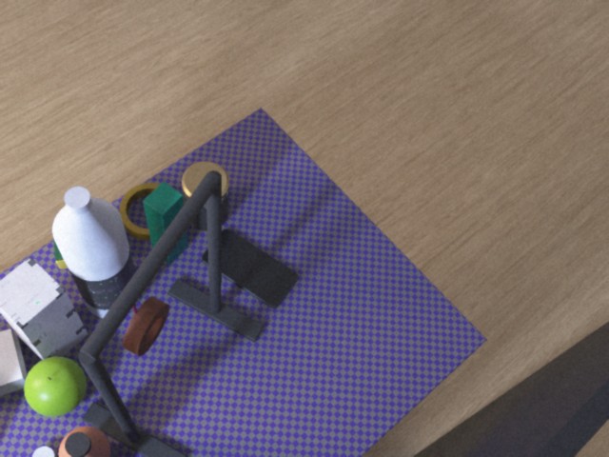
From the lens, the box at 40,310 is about 924 mm away.
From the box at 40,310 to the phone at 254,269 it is 360 mm.
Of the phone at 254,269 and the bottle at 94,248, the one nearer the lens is the bottle.
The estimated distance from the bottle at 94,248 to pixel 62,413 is 265 mm.
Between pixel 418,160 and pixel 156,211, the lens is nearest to pixel 156,211.
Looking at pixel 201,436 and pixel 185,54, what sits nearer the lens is pixel 201,436.
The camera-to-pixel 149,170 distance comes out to 2125 mm.
